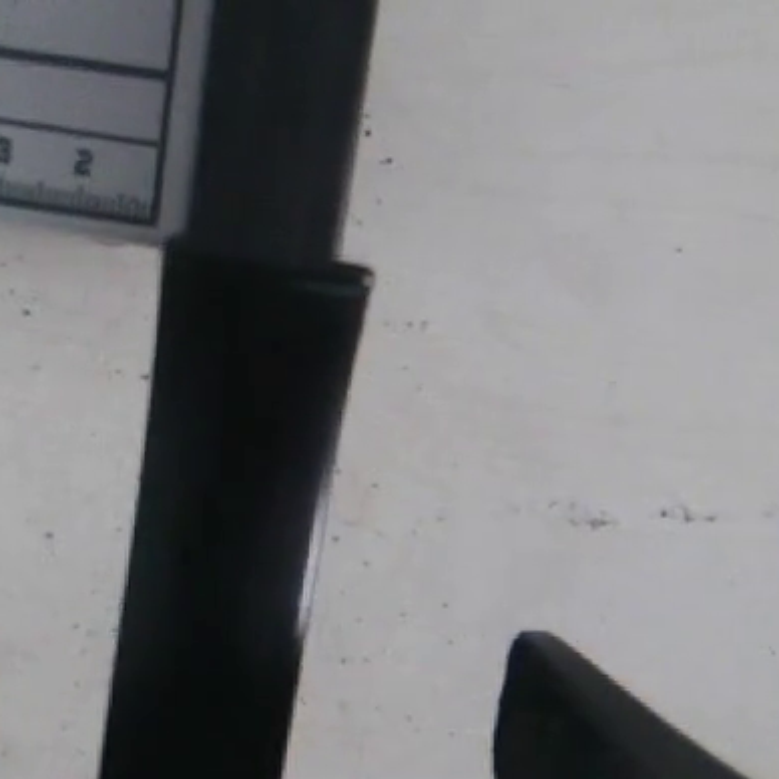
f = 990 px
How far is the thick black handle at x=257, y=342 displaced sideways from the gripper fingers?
Roughly 1 millimeter right.
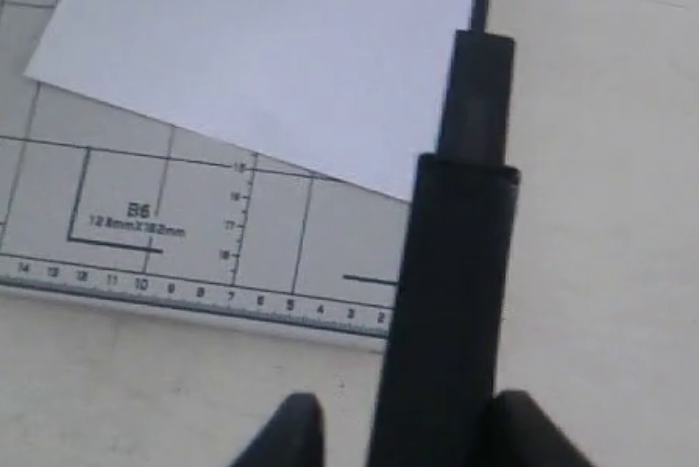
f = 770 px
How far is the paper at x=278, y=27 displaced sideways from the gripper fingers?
Roughly 43 millimeters left.
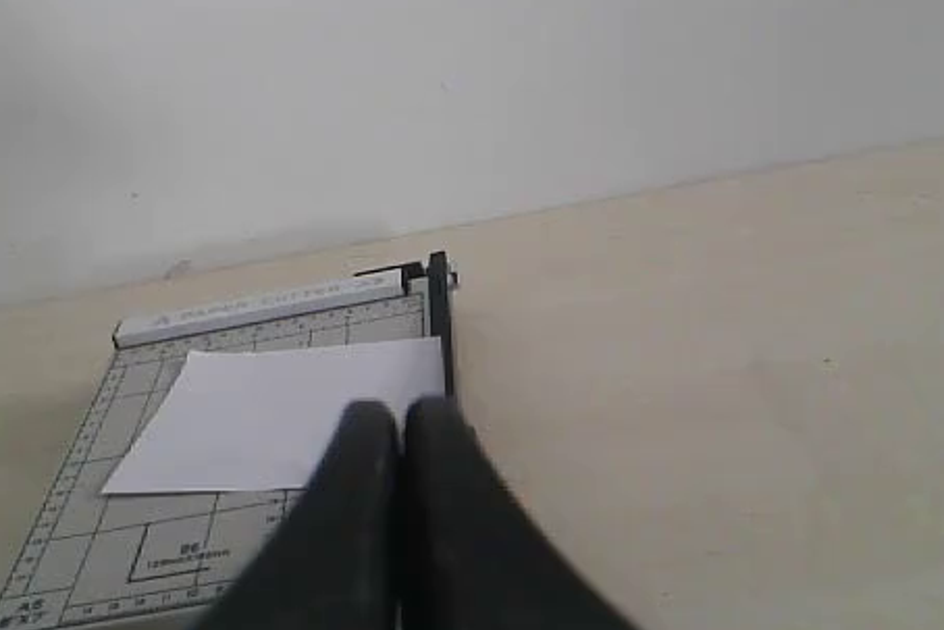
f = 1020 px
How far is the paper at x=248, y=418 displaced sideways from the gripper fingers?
Roughly 69 millimeters left.
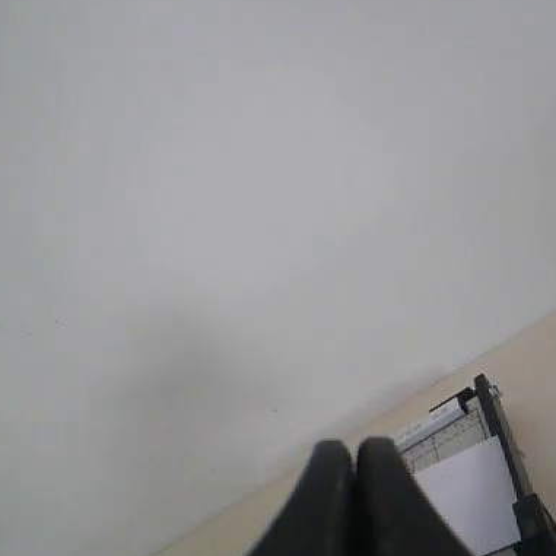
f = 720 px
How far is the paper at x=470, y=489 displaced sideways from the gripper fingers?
Roughly 78 millimeters right.
